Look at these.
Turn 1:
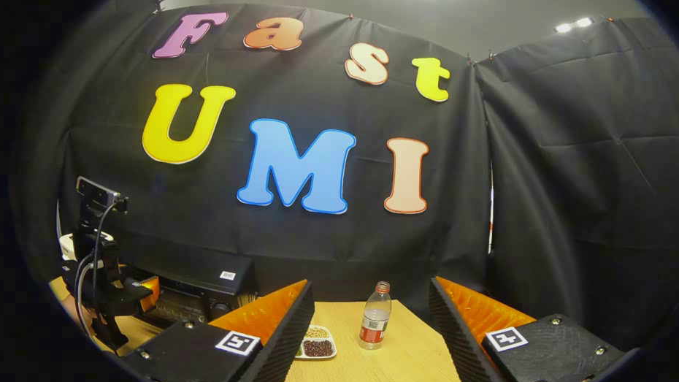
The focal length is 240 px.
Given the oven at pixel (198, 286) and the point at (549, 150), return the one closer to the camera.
oven at pixel (198, 286)

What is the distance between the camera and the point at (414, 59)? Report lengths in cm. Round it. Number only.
81

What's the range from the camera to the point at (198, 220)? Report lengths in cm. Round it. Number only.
59

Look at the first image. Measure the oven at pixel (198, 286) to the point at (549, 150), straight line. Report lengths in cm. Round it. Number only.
110

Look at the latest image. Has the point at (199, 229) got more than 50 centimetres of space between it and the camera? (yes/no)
Yes

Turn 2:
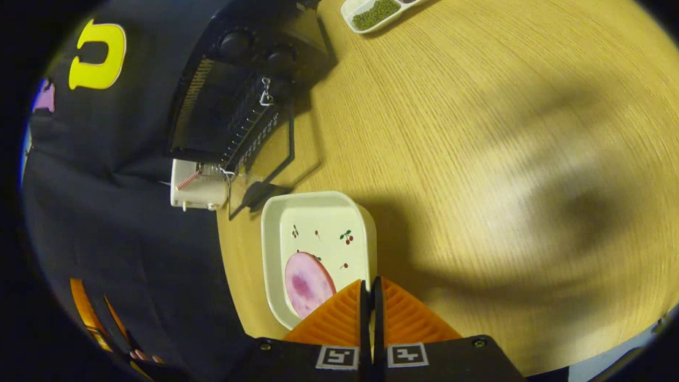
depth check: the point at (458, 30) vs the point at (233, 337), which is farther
point at (233, 337)

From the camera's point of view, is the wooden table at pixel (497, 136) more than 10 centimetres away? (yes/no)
Yes

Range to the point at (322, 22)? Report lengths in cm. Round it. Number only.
33

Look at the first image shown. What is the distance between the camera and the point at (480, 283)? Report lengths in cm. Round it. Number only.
78

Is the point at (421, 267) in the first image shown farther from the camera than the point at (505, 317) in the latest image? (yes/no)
Yes

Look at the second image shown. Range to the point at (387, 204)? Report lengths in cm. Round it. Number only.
20

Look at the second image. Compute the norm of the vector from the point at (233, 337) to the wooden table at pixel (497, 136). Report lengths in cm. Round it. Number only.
93

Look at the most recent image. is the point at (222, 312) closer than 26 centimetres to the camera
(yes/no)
No

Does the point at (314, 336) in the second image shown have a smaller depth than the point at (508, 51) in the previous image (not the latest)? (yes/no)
Yes

